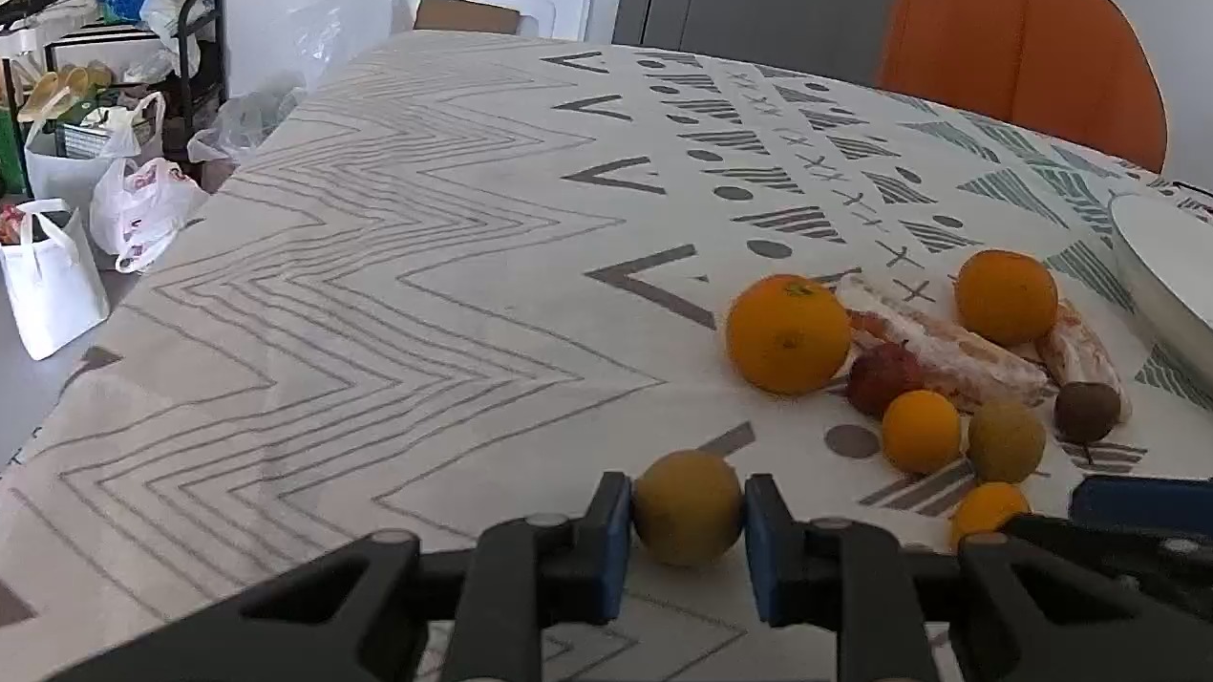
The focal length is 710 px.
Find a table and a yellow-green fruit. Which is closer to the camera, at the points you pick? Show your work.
Table: pixel (366, 297), depth ≈ 20.8 cm
Yellow-green fruit: pixel (688, 507), depth ≈ 13.8 cm
Compare the depths: 13.8 < 20.8
Closer to the camera: yellow-green fruit
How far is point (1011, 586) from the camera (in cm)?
8.0
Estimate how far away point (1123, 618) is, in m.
0.068
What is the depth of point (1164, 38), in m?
1.021
